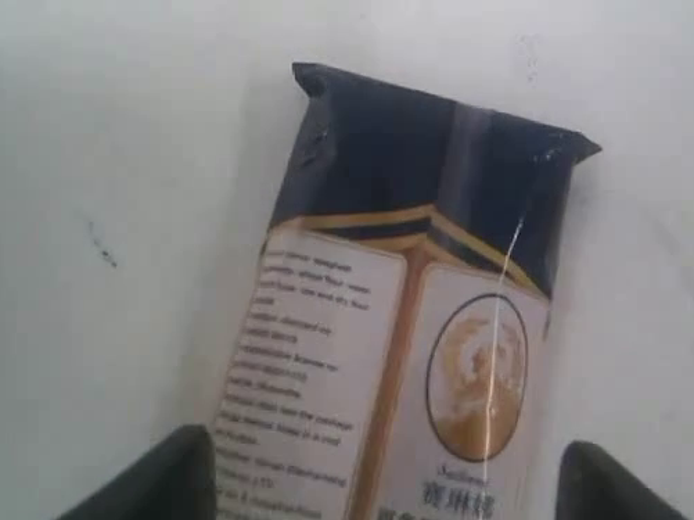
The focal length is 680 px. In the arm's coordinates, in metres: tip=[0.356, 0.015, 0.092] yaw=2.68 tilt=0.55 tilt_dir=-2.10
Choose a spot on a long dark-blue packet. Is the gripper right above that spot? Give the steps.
Long dark-blue packet: pixel (394, 376)
Spot straight below the gripper: (375, 467)
Offset right in the image ≈ 0.005 m
Offset up in the image ≈ 0.025 m
Image right, in the arm's axes = (cos(yaw), sin(yaw)) = (cos(2.68), sin(2.68)) = (-0.895, 0.445)
Image up, in the arm's axes = (-sin(yaw), cos(yaw)) = (-0.445, -0.895)
Move = offset right × image right + offset up × image up = 0.005 × (-0.895, 0.445) + 0.025 × (-0.445, -0.895) = (-0.016, -0.020) m
Goal = tip + move = (0.356, 0.015) + (-0.016, -0.020) = (0.340, -0.005) m
Distance to move = √((-0.016)² + (-0.020)²) = 0.026 m
Lined up (within 0.02 m)? 0.026 ≥ 0.02, so no
